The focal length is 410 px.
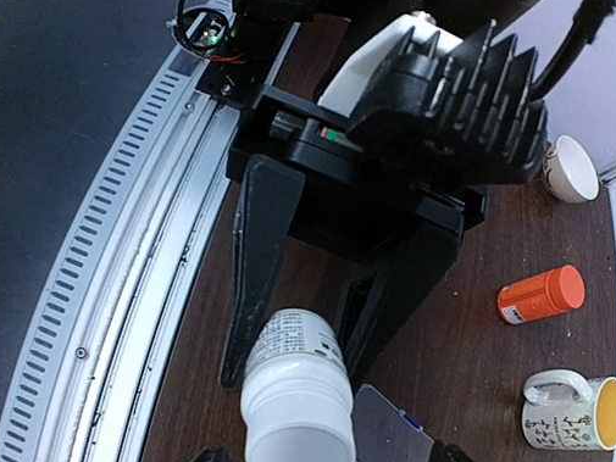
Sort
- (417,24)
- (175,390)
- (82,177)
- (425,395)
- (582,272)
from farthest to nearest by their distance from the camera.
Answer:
1. (582,272)
2. (425,395)
3. (82,177)
4. (175,390)
5. (417,24)

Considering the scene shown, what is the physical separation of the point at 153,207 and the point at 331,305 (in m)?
0.200

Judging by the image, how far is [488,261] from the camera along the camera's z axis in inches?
20.07

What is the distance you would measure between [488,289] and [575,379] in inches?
6.52

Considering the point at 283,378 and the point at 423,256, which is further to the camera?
the point at 423,256

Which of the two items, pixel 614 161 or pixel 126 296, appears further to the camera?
pixel 614 161

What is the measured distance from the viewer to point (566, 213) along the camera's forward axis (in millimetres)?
620

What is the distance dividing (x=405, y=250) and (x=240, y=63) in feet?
1.321

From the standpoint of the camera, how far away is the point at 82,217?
0.349 metres

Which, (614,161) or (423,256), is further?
(614,161)

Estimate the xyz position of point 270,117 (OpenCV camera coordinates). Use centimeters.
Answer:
(-1.4, -4.1, 14.7)

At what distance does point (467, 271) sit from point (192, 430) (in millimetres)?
367

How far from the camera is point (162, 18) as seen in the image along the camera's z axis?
45.9 cm

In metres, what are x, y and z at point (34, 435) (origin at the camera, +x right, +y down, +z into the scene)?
(-0.235, 0.170, 0.269)

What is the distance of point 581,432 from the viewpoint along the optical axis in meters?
0.352

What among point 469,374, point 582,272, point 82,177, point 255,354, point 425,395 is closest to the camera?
point 255,354

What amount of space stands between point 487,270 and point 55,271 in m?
0.495

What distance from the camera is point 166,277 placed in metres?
0.362

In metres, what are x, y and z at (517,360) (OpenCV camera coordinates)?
(0.273, 0.167, 0.473)

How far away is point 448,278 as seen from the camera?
1.557 ft

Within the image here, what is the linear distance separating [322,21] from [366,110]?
55.2 cm

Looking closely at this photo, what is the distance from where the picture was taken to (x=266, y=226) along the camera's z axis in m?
0.132

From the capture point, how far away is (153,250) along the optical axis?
14.41 inches
